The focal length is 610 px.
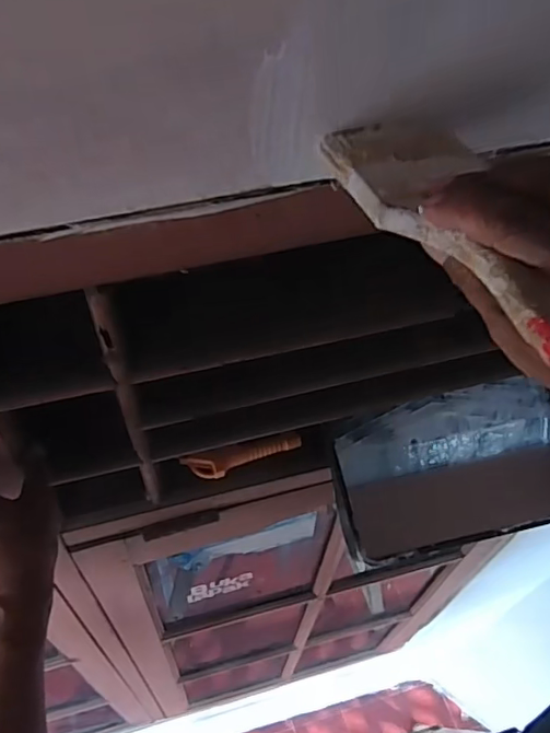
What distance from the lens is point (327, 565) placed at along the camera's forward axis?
960mm

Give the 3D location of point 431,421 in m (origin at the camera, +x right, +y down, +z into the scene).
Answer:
(0.169, 0.065, 0.669)

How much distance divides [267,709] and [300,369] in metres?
2.087

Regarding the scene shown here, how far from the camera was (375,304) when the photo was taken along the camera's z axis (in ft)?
1.782

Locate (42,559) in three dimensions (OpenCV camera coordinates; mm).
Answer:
(-168, 141, 413)

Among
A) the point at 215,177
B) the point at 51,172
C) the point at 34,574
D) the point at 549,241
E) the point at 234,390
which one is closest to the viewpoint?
the point at 549,241

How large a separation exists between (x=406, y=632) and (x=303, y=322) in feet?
4.247

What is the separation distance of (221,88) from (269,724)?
240.3cm

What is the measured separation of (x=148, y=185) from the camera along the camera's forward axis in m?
0.319

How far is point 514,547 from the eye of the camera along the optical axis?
7.436 feet

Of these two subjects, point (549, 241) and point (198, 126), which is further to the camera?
point (198, 126)

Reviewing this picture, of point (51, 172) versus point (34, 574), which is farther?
point (34, 574)

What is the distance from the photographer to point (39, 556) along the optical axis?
1.354ft

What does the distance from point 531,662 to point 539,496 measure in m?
1.668

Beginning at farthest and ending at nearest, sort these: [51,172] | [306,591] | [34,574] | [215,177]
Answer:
1. [306,591]
2. [34,574]
3. [215,177]
4. [51,172]

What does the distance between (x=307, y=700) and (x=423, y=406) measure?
1998 millimetres

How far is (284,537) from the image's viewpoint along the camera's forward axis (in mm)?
766

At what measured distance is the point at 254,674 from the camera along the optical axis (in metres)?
2.121

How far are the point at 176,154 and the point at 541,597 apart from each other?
237.6 centimetres

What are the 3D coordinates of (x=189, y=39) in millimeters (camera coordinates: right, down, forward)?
(-37, -135, 279)

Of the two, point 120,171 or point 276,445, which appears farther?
point 276,445

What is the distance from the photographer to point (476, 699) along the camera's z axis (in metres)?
2.304

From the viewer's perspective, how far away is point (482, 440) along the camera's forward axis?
675 mm
